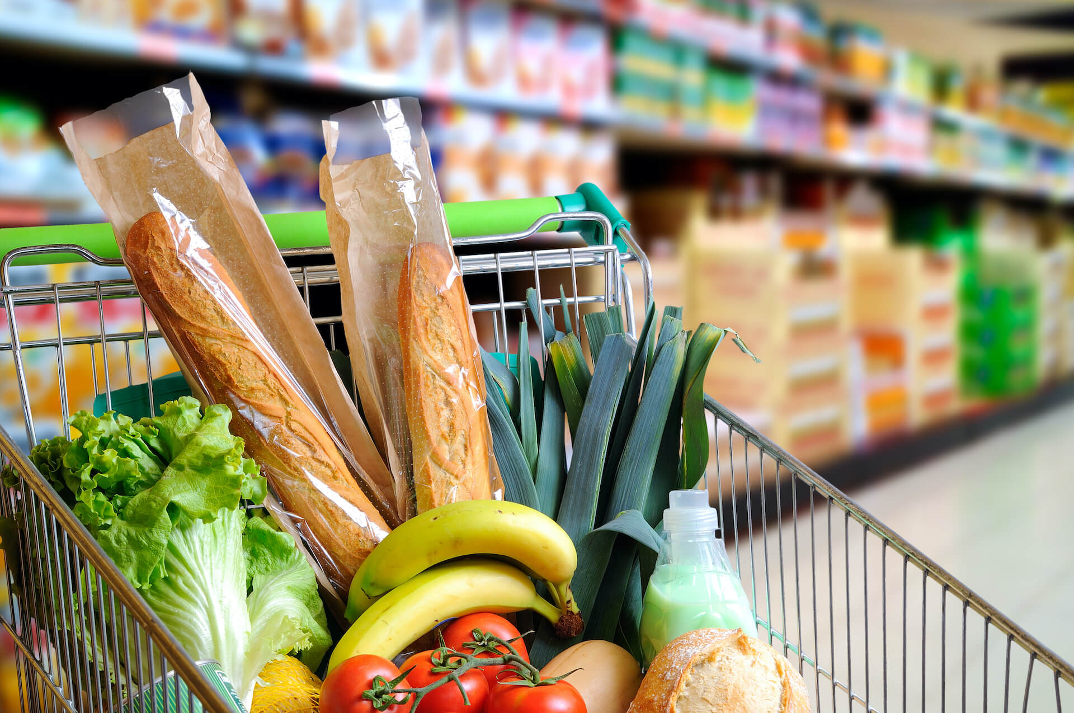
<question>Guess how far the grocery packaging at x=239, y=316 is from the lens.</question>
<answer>I'd estimate 45.0 inches.</answer>
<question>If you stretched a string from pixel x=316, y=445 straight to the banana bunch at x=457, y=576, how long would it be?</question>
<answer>approx 6.5 inches</answer>
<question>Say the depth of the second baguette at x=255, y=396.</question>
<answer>Roughly 44.4 inches from the viewpoint.</answer>
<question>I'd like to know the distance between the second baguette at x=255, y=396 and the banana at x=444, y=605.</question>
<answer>9.1 inches or so.</answer>
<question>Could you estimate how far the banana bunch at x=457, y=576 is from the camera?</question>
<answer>Depth: 42.3 inches.</answer>
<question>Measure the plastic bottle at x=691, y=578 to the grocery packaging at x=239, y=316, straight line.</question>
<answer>approx 16.5 inches</answer>
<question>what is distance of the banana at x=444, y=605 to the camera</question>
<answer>The banana at x=444, y=605 sits about 41.8 inches away.</answer>
